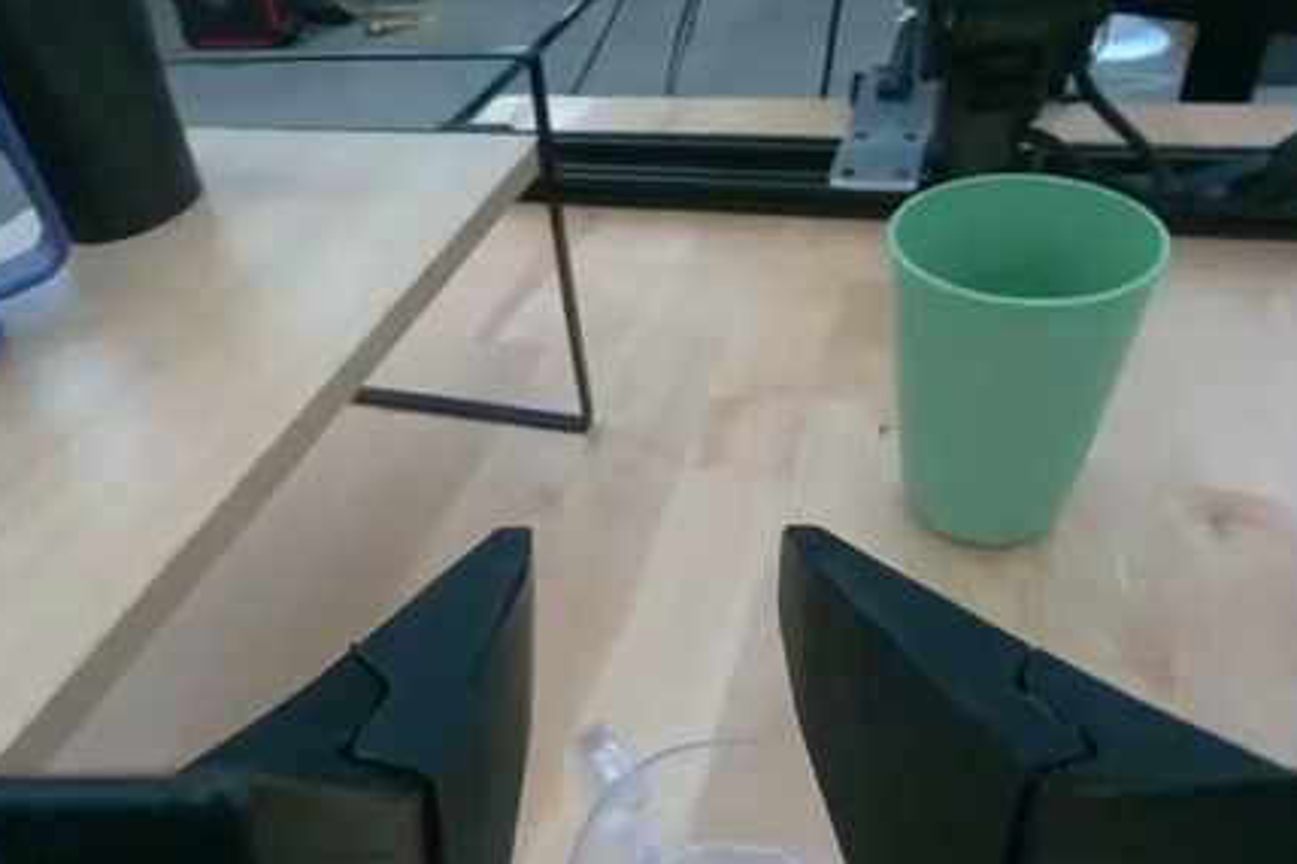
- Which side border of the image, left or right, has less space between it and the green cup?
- Right.
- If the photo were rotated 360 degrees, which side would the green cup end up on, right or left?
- Right.
